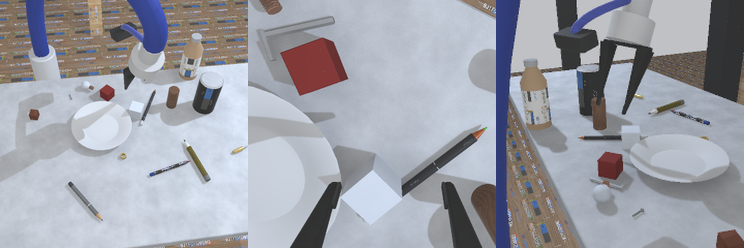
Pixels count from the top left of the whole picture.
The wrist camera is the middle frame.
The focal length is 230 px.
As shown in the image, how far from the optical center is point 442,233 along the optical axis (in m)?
0.237

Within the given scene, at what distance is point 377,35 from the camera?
0.642 feet

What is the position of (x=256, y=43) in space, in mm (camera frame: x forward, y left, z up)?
(207, 94, 66)

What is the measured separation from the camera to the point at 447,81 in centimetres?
19.9

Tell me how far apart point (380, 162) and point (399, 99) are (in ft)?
0.199

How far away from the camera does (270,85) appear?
0.703 feet

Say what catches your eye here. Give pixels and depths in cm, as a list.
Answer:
- block (373,189): 19.1 cm
- plate (250,168): 23.1 cm
- pen (440,162): 20.9 cm
- hex key (291,30): 19.6 cm

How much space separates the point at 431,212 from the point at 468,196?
0.041m

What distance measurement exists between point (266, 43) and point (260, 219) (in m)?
0.165

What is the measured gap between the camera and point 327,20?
0.628 feet

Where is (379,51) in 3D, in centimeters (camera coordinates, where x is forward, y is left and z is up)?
(19.8, -0.7, 6.2)

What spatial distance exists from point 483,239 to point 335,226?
0.156 m

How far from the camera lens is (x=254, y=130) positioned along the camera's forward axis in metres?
0.222

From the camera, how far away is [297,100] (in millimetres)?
216

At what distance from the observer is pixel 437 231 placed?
23.7 cm
